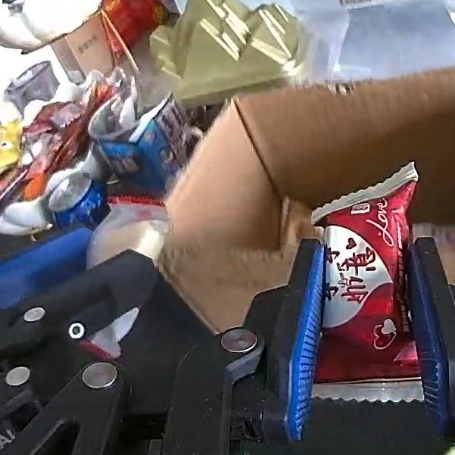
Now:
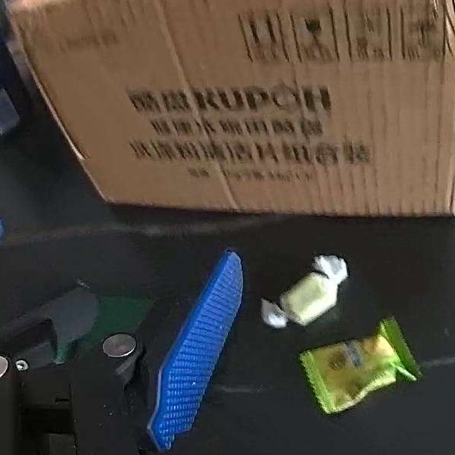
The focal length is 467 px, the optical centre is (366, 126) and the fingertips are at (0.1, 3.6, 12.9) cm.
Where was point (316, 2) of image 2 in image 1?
out of view
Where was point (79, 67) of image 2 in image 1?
[229, 299]
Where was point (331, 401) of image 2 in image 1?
out of view
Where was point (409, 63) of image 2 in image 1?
out of view
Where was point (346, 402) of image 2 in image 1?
out of view
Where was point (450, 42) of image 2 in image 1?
out of view
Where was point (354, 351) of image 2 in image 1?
out of view
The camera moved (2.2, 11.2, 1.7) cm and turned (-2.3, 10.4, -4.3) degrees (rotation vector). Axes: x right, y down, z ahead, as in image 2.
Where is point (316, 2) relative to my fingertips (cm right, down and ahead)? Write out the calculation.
Same point in image 1: out of view, so can't triangulate
Depth ≈ 17.9 cm
Right of the camera ≈ -2.0 cm
Down from the camera ≈ -4.9 cm
Offset = (right, down, depth) − fingertips = (-2.0, -4.9, 17.9) − (0.1, 3.6, 12.9) = (-2.1, -8.5, 5.0) cm
Would the fingertips close on that exact spot? no
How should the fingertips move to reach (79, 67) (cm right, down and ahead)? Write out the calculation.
Same point in image 1: (229, 299)
Lens distortion: too large to triangulate
Depth ≈ 20.8 cm
Right of the camera ≈ -14.9 cm
Down from the camera ≈ -3.1 cm
Offset = (right, down, depth) − fingertips = (-14.9, -3.1, 20.8) − (0.1, 3.6, 12.9) = (-15.0, -6.7, 7.9) cm
Would the fingertips close on that exact spot? no
